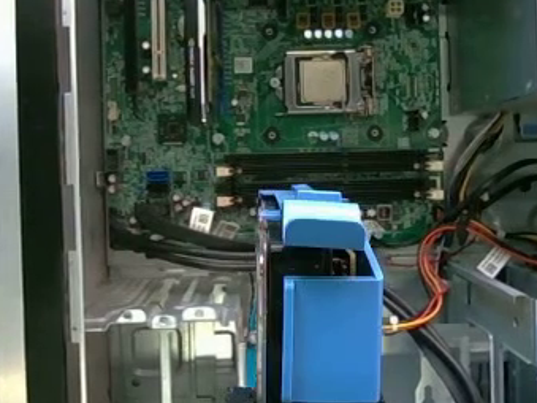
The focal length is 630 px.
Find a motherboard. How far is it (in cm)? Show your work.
Position in the image: (271, 54)
Endpoints: (105, 70), (438, 86)
Size in the image = √((438 - 105)² + (86 - 70)²) = 333 px
True size ≈ 24.2 cm
Depth = focal length · true size / size in the image = 630 · 24.2 / 333 = 45.8 cm
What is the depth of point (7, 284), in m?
0.46
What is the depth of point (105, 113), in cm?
44.9
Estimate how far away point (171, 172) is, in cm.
45.0
